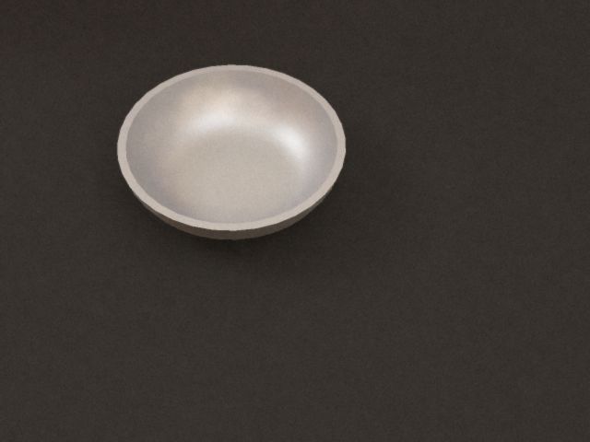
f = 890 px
the bowl at (231, 151) depth ... 35 cm
depth at pixel (171, 220) ... 30 cm
front-most of pixel (75, 377), pixel (113, 202) ... Pixel (75, 377)
camera range to pixel (469, 5) ... 41 cm
pixel (323, 185) distance from lens ... 31 cm
the bowl at (231, 151) to pixel (469, 5) straight line ... 15 cm
pixel (262, 23) range from camera ... 40 cm
